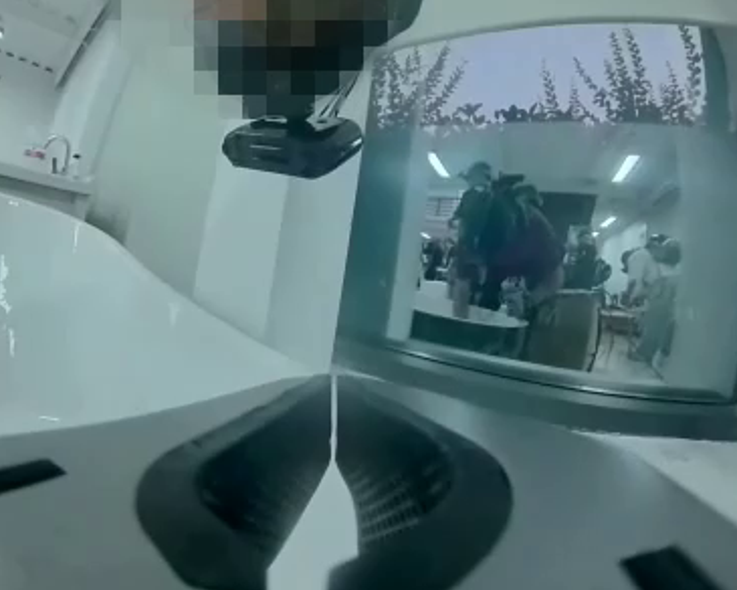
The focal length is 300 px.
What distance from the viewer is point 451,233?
766 mm

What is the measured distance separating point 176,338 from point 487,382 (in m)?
0.563

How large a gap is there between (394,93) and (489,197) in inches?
13.80

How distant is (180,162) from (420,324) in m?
0.928

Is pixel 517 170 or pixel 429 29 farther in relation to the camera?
pixel 517 170

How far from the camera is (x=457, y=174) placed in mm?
734

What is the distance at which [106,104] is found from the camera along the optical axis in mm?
1175

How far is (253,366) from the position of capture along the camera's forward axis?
0.390 metres

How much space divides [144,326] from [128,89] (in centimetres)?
168.6

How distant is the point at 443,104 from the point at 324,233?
1.566 ft

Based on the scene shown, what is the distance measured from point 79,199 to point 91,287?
0.560 m

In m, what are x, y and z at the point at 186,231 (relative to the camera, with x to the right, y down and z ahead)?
(-0.553, -0.176, 0.812)

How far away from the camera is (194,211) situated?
2.600ft

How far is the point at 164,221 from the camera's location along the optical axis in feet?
2.870

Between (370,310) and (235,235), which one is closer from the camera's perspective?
(235,235)

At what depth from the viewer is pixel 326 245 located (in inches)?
21.56

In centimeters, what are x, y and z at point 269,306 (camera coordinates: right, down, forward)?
(-14.8, 2.0, 44.8)

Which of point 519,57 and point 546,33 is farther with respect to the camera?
point 519,57

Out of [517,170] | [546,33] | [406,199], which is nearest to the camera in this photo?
[546,33]

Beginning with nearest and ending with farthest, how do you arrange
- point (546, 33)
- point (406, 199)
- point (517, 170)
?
1. point (546, 33)
2. point (517, 170)
3. point (406, 199)

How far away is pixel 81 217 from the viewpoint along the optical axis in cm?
84.9

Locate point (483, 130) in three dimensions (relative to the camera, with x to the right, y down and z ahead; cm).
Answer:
(30.3, -40.4, 67.4)

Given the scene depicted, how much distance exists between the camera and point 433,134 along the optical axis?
0.742 meters
